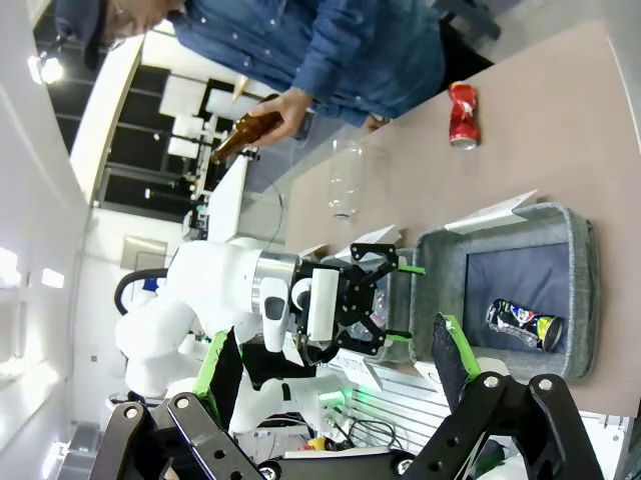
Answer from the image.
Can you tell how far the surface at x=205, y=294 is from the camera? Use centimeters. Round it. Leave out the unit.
47

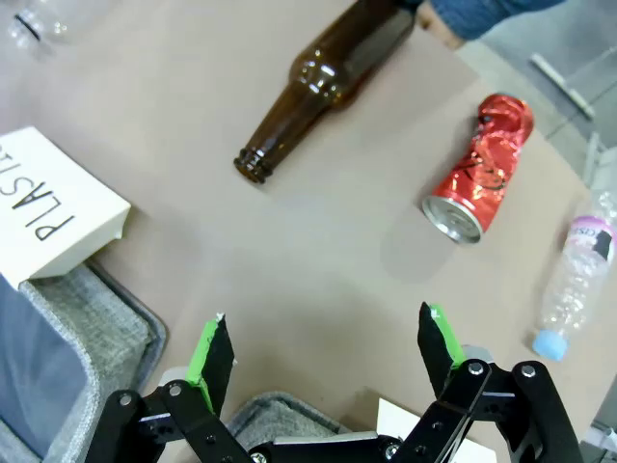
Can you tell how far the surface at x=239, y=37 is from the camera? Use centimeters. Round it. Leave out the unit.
26

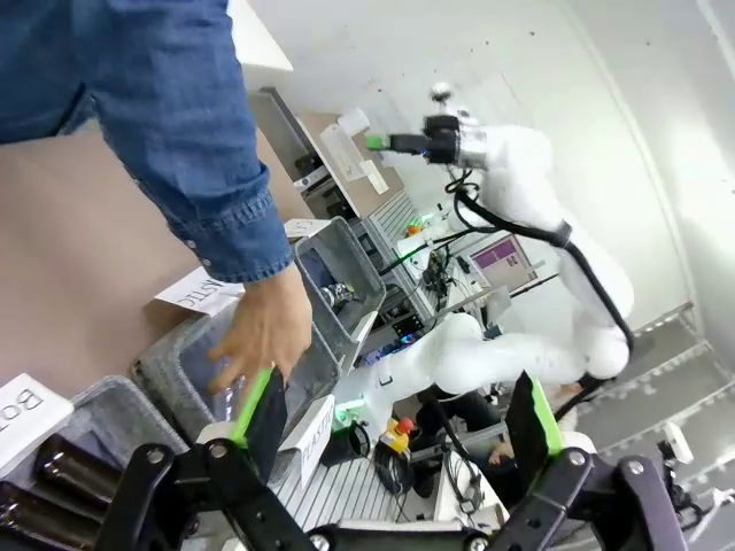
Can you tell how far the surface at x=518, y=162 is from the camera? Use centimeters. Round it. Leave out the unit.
69

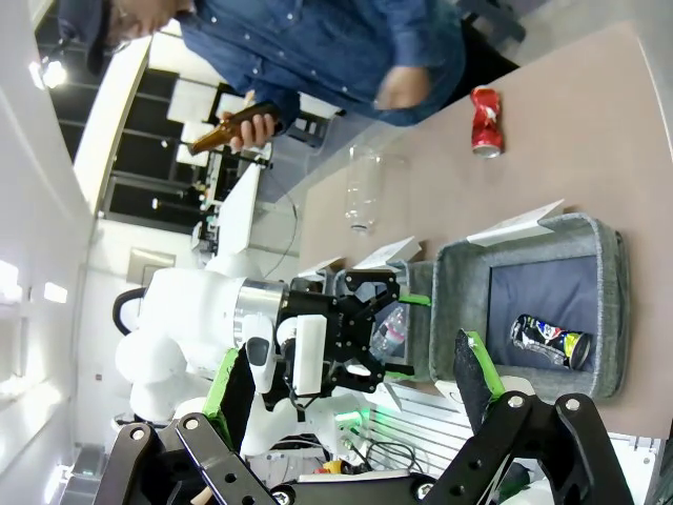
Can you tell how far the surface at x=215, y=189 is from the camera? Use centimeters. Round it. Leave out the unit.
521

